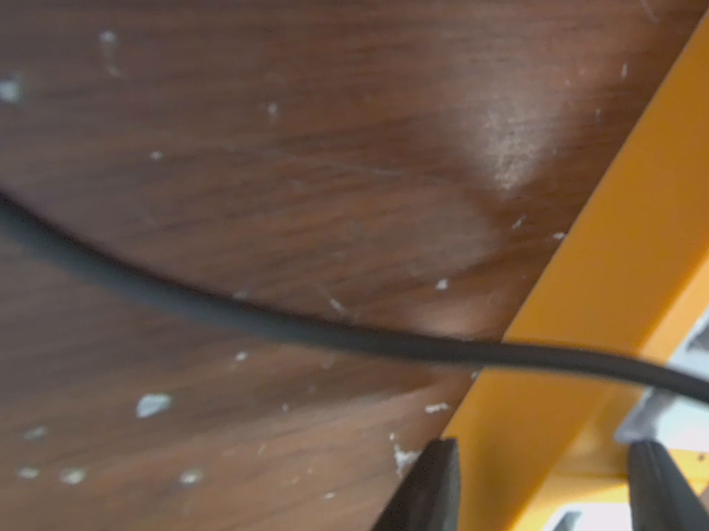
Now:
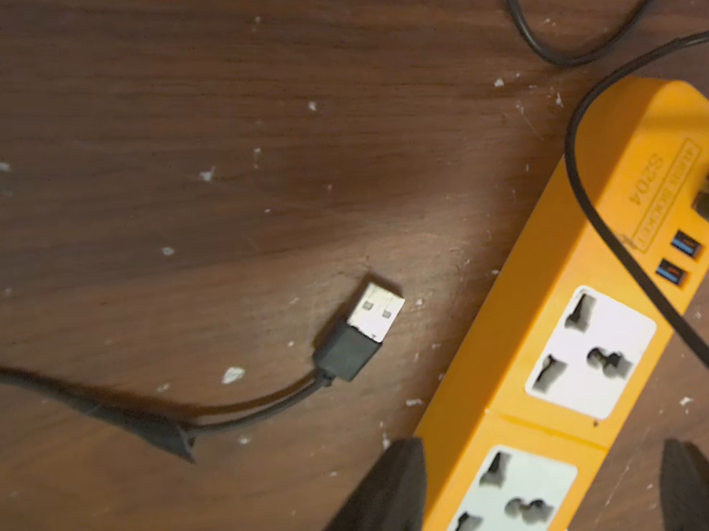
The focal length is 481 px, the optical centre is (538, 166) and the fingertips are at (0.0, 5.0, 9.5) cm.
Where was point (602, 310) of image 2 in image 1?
out of view
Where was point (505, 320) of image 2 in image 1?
[586, 323]
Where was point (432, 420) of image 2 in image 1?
[464, 424]
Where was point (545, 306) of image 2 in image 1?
[667, 317]
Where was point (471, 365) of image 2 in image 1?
[526, 378]
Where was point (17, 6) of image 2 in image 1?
out of view
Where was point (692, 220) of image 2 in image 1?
out of view
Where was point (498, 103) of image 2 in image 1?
out of view
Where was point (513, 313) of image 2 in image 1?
[601, 315]
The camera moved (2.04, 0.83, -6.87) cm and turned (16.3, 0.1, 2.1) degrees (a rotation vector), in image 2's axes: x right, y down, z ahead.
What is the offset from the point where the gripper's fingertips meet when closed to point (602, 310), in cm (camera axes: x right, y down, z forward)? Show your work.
Match in image 1: out of view, so can't triangulate
Estimated depth: about 14.9 cm
Right of the camera: about 2.0 cm
Down from the camera: about 4.2 cm
From the fingertips = (right, down, depth) - fingertips = (2.0, 4.2, 14.9) - (0.0, 5.0, 9.5) = (2.0, -0.8, 5.4) cm
If I closed now, would that point be between the fingertips? no
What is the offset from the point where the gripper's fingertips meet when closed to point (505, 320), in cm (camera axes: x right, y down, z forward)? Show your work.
Match in image 1: (586, 323)
Lens distortion: small
Corrected for the turn = (586, 323) rotated by (-16.3, -0.1, -2.1) degrees = (602, 493)
Disparity in y = 493 - 320 = 173 px
Pixels from centre = 493 - 166 = 327 px
Depth = (focal length * move down - pixels from centre * move ahead) / disparity = (481 * 0.83 - 327 * (-6.87)) / 173 = (399.23 - (-2246.49)) / 173 = 2645.72 / 173 = 15.3 cm
Right of the camera: about -1.0 cm
Down from the camera: about 4.6 cm
From the fingertips = (right, down, depth) - fingertips = (-1.0, 4.6, 15.3) - (0.0, 5.0, 9.5) = (-1.0, -0.4, 5.8) cm
If I closed now, would that point be between the fingertips? no
